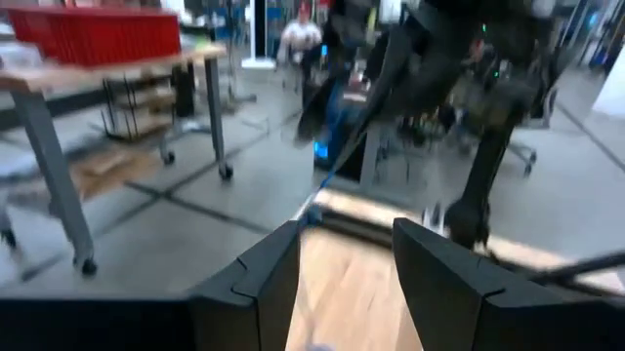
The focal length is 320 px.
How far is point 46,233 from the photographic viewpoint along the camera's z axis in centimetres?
177.8

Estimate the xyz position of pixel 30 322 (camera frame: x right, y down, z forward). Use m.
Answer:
(-0.031, 0.016, 0.034)

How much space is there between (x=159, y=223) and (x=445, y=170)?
2.308m

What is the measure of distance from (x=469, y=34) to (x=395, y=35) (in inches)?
2.49

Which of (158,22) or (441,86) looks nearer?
(441,86)

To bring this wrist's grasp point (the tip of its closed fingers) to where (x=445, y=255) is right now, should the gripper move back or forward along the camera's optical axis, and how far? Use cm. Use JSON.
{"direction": "back", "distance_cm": 3.4}

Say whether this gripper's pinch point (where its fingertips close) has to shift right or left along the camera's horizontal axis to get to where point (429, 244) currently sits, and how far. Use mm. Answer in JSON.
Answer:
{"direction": "right", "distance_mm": 20}

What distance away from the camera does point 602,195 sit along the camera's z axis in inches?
101.64

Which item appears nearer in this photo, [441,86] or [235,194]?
[441,86]

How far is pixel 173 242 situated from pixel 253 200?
0.595 metres

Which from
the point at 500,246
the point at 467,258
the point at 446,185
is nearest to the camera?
the point at 467,258

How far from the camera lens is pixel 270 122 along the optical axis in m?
3.525

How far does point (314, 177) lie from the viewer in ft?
8.286

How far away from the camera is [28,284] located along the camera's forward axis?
4.888 feet

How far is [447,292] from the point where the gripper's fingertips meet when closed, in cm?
4.6

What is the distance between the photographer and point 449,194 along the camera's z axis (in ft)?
8.000

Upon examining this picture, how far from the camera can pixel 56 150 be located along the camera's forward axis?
122.4cm

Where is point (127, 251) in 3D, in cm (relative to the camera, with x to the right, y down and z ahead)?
(-102.0, 39.9, 171.3)

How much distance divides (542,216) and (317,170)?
1703mm

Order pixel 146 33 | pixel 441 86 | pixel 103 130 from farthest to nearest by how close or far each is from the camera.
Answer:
pixel 103 130 → pixel 146 33 → pixel 441 86

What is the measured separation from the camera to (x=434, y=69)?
0.764ft

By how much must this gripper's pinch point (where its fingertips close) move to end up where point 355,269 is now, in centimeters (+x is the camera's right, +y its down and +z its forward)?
(8.0, 18.1, 58.1)

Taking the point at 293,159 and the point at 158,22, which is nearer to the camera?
the point at 158,22

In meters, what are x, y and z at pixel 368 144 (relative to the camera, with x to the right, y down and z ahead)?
(0.389, -0.239, 2.274)

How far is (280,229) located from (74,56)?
4.837ft

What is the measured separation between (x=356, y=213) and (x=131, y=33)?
47.11 inches

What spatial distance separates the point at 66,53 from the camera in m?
1.170
